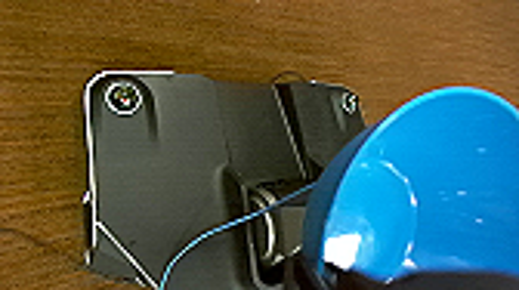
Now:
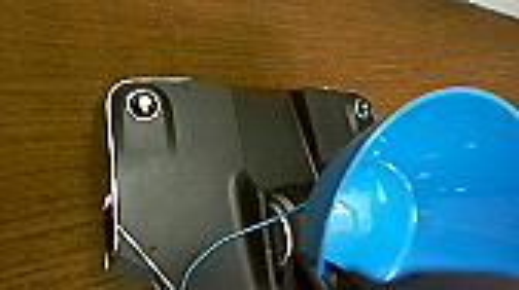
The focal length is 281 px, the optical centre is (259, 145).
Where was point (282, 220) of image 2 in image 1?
[265, 214]
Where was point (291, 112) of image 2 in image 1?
[279, 106]
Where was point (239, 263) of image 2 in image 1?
[222, 258]
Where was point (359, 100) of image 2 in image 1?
[347, 94]
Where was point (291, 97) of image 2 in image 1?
[279, 91]
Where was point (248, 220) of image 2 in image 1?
[233, 214]
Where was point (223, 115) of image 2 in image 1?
[207, 109]
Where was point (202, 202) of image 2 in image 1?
[184, 196]
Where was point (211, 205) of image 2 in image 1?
[194, 199]
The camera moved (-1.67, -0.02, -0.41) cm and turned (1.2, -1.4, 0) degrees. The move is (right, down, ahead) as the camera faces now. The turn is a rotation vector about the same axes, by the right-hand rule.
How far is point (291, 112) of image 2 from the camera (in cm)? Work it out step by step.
Match in image 1: (279, 106)
Lens distortion: small
Corrected for the turn = (279, 106) rotated by (-1.2, 1.4, 0) degrees = (286, 112)
Shift in x = 286 - 291 = -5 px, too small to triangulate
Depth ≈ 68.6 cm
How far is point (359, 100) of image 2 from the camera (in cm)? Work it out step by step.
Match in image 1: (347, 94)
Lens distortion: small
Corrected for the turn = (347, 94) rotated by (-1.2, 1.4, 0) degrees = (354, 100)
Shift in x = 354 - 359 = -5 px, too small to triangulate
Depth ≈ 74.6 cm
